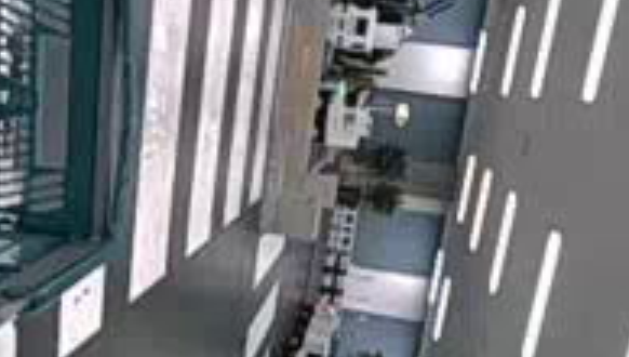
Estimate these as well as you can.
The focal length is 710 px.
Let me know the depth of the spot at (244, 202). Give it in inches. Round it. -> 228 inches
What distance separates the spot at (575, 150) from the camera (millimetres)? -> 6402 millimetres
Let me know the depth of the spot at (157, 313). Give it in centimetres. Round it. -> 377 centimetres
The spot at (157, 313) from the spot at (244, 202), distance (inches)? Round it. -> 83 inches
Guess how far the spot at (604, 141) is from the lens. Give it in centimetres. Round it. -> 564 centimetres
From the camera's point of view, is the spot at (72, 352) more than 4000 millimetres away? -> no
